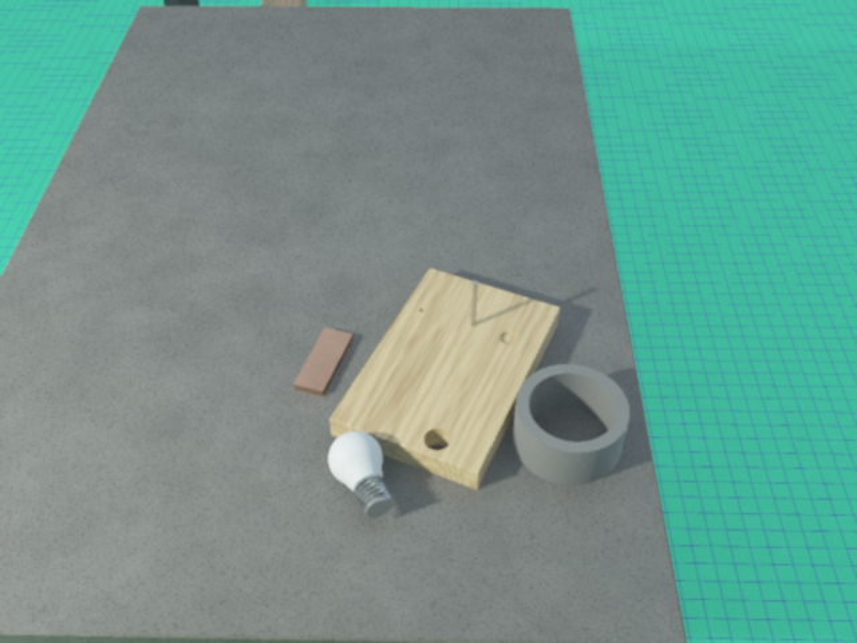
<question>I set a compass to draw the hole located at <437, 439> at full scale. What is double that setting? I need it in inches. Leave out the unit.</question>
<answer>1</answer>
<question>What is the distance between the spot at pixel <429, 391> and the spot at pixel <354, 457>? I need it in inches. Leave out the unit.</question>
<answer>4</answer>
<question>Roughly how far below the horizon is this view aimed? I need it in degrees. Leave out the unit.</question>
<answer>46</answer>
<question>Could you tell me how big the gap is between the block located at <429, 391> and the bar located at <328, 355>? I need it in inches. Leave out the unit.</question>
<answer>1</answer>
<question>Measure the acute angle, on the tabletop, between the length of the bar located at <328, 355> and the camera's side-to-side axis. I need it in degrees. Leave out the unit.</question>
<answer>72</answer>
